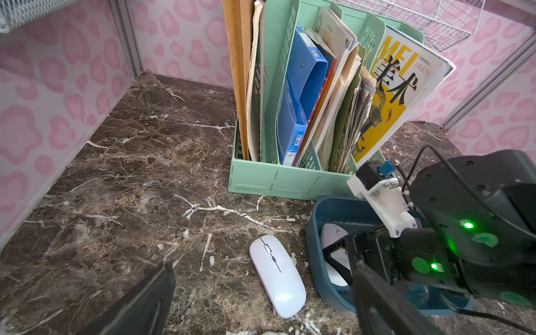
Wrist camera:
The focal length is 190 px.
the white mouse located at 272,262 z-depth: 28.9 cm
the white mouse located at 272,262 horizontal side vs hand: Right
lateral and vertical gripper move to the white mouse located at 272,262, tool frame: 1.7 cm right; 16.5 cm down
